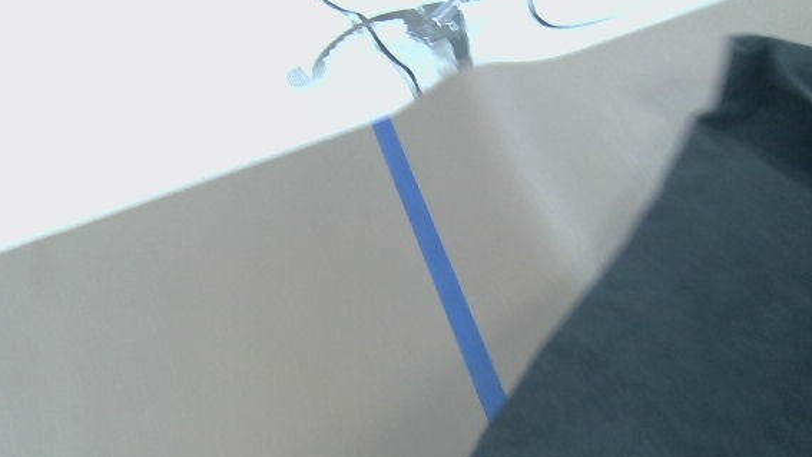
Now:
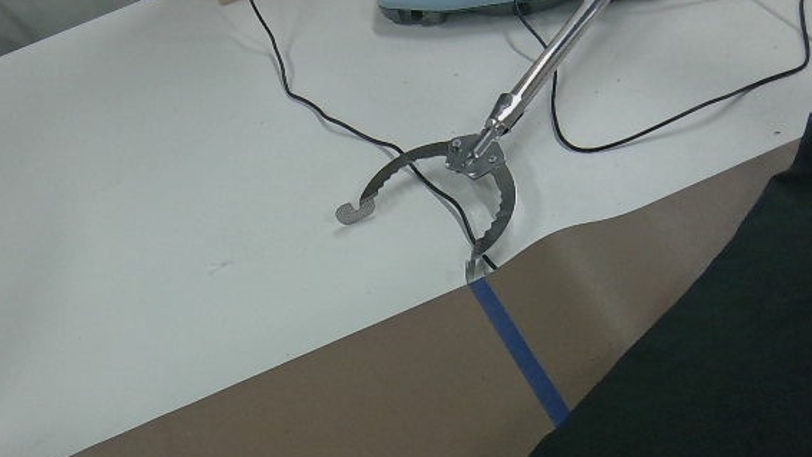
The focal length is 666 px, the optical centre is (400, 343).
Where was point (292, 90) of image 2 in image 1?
out of view
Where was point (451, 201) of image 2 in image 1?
[406, 70]
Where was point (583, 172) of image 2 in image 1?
[550, 48]
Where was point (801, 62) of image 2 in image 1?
out of view
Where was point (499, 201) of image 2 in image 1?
hidden
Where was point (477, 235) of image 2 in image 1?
hidden
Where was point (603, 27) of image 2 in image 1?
out of view
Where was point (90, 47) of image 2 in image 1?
out of view
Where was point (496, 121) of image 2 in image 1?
out of view
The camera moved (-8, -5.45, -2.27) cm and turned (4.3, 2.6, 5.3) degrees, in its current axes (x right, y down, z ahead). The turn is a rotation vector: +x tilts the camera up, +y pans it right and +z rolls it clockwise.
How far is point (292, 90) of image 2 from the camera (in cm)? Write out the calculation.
In image 1: out of view, so can't triangulate
Depth ~ 68.5 cm
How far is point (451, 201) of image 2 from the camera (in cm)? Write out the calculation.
In image 1: (406, 70)
Lens distortion: small
With the camera's turn undone = (406, 70) rotated by (-4.3, -2.6, -5.3) degrees = (354, 128)
Parallax in x = 354 - 451 = -97 px
Pixels from centre = 354 - 400 = -46 px
Depth = (focal length * move right - pixels from centre * move ahead) / parallax = (666 * (-8) - (-46) * (-2.27)) / (-97) = (-5328 - 104.42) / (-97) = -5432.42 / (-97) = 56.0 cm
